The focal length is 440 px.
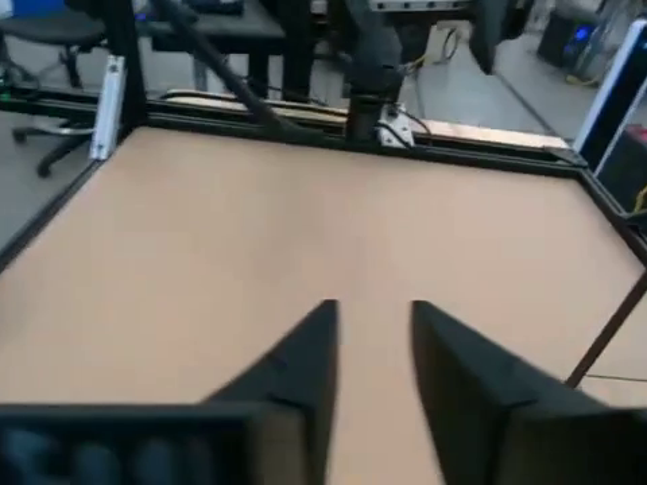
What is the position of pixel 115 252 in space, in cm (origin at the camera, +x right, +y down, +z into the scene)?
(-23.1, 1.1, 49.1)

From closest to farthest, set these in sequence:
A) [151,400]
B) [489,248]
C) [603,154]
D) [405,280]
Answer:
[151,400] < [405,280] < [489,248] < [603,154]

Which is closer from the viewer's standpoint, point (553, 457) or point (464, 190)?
point (553, 457)

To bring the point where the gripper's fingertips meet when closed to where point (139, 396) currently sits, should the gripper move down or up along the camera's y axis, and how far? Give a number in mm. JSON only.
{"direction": "down", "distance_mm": 107}

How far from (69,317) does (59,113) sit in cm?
46.7

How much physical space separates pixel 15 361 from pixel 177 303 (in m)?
0.14

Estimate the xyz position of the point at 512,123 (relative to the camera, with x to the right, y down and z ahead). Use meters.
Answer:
(1.255, -0.790, 2.844)

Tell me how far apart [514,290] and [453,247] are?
0.09 meters

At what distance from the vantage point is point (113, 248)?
1.630 feet

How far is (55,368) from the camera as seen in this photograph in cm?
36.9

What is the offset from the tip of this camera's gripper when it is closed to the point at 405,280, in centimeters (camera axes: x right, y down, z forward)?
(8.0, 2.5, 39.1)

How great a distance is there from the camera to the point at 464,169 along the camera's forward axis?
0.74m

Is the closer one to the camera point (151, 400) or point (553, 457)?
point (553, 457)

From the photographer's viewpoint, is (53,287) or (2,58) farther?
(2,58)

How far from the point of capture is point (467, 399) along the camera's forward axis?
70mm

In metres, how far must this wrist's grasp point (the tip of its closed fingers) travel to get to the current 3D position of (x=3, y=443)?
0.08

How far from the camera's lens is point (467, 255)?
1.793 ft

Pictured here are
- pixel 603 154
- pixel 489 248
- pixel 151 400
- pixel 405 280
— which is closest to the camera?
pixel 151 400

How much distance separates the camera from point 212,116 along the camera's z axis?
0.76 m

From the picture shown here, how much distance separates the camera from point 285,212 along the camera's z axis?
1.914 feet

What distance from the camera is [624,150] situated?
1.99m

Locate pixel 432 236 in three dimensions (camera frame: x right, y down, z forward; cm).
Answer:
(14.3, -0.8, 57.1)

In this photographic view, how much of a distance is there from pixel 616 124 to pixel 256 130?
1.94m

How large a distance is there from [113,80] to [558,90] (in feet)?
12.83

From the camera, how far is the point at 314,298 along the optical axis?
46.5 centimetres

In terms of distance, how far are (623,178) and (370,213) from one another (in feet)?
6.42

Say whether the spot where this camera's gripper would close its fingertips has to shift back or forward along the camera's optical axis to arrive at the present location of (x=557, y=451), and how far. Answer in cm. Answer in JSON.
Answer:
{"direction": "back", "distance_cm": 6.2}
